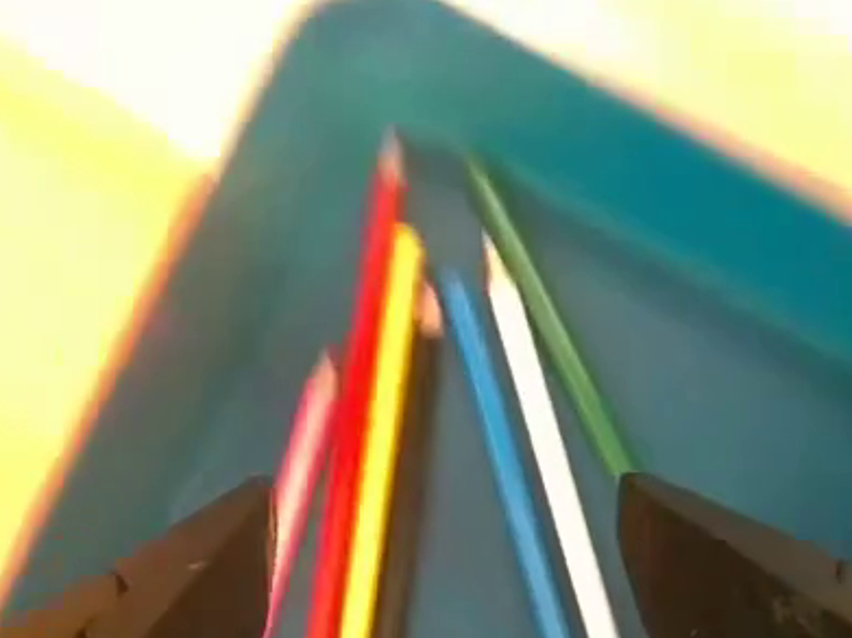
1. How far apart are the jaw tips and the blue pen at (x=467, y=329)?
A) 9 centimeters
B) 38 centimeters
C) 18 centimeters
A
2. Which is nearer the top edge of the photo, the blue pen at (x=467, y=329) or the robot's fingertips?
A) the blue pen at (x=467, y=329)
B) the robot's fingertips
A
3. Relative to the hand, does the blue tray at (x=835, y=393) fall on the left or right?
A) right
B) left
A
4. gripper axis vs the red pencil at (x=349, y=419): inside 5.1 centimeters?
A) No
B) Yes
B
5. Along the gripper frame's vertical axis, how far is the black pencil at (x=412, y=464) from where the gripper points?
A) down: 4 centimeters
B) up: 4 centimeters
A
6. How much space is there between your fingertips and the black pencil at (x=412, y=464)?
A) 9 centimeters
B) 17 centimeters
A
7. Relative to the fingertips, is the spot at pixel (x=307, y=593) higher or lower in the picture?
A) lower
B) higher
A
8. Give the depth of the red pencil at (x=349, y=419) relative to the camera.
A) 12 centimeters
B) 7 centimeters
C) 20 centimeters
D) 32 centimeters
C
